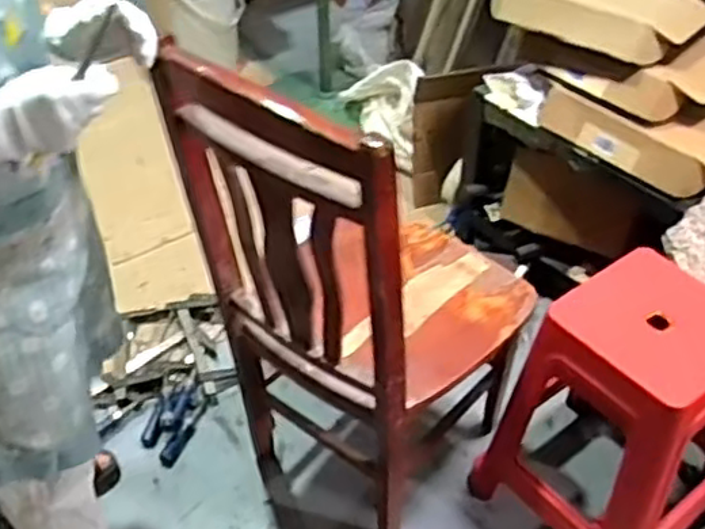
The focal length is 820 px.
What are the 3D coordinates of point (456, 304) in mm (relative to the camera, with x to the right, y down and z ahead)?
(176, 68, 1376)

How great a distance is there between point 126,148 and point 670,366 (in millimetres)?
1506

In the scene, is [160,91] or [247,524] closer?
[160,91]

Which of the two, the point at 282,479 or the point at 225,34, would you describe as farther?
the point at 225,34

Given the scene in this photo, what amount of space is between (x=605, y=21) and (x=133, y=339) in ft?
3.98

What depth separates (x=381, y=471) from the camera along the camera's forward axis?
1.35 m

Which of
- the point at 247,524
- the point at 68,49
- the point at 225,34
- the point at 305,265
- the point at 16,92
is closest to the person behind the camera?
the point at 16,92

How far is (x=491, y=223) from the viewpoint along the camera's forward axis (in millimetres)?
2020

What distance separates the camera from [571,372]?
49.36 inches

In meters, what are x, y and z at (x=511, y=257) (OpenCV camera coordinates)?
(0.368, -0.017, 1.874)

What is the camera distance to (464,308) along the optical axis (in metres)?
1.37

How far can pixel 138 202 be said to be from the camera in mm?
2241

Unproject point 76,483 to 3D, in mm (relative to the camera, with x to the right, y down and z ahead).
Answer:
(-402, 321, 1217)

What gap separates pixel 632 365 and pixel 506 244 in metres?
0.76

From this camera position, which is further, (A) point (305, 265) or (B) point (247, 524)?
(B) point (247, 524)

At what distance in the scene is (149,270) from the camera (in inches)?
77.15

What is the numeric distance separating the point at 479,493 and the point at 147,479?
651mm

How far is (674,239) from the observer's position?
4.710ft

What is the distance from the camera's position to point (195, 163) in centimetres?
111.5

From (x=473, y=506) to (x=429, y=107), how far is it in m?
0.97

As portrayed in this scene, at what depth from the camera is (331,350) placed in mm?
1179

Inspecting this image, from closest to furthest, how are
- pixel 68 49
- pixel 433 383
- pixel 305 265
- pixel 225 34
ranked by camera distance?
pixel 68 49 → pixel 305 265 → pixel 433 383 → pixel 225 34

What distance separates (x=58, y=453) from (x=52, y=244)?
0.32 meters
